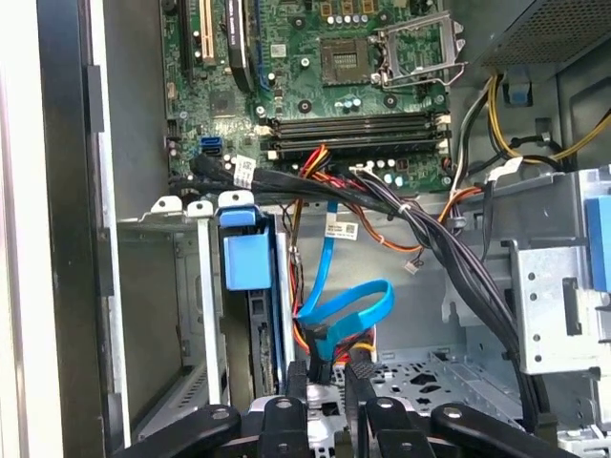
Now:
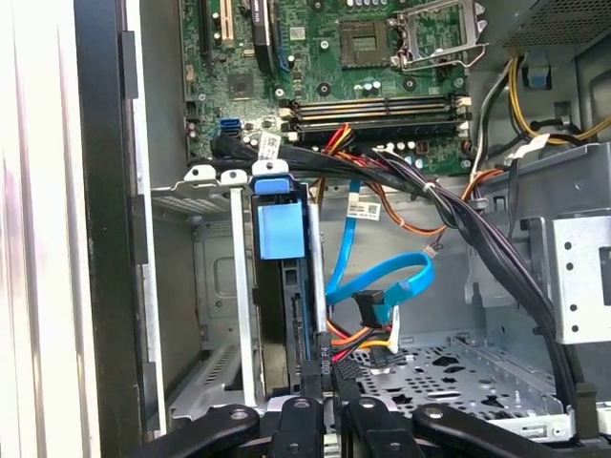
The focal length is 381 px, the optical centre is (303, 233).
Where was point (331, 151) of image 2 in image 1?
[308, 172]
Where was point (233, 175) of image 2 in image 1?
[200, 206]
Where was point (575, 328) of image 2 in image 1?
[538, 358]
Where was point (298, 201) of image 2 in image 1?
[265, 232]
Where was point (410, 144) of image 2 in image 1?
[390, 162]
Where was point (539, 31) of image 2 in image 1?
[516, 52]
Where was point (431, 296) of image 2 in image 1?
[412, 312]
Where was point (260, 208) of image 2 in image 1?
[225, 239]
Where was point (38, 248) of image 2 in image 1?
[21, 264]
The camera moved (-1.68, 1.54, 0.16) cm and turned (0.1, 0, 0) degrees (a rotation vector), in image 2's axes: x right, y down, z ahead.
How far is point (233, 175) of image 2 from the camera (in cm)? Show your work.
Same point in image 1: (200, 206)
Lens distortion: small
Corrected for the turn = (200, 206) rotated by (-0.1, 0, 0) degrees = (200, 207)
Disparity in x = 200 - 233 = -33 px
Pixels from centre = 200 - 303 = -103 px
Depth = (focal length * move right - pixels from centre * move ahead) / disparity = (381 * (-1.68) - (-103) * 0.16) / (-33) = (-640.08 - (-16.48)) / (-33) = -623.6 / (-33) = 18.9 cm
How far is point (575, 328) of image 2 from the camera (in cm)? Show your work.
Same point in image 1: (538, 358)
Lens distortion: small
Corrected for the turn = (538, 358) rotated by (-0.1, 0, 0) degrees = (538, 359)
Disparity in x = 538 - 575 = -37 px
Pixels from centre = 538 - 303 = 235 px
Depth = (focal length * move right - pixels from centre * move ahead) / disparity = (381 * (-1.68) - 235 * 0.16) / (-37) = (-640.08 - 37.6) / (-37) = -677.68 / (-37) = 18.3 cm
